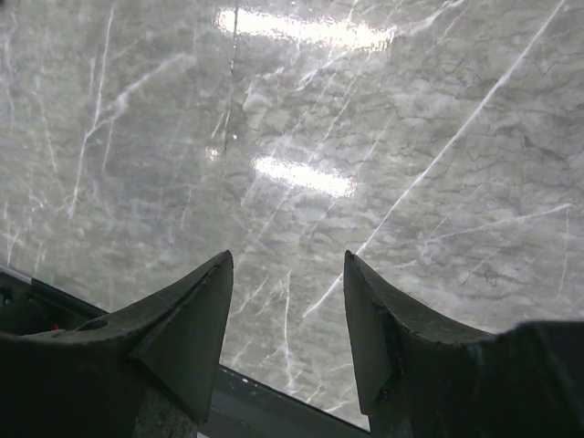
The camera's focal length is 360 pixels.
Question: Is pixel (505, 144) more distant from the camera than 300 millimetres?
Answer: No

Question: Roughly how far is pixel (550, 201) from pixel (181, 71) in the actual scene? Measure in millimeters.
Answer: 294 millimetres

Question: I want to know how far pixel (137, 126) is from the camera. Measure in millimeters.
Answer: 334 millimetres

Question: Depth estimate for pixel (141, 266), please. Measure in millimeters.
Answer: 394 millimetres

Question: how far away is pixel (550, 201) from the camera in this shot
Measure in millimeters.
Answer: 232 millimetres

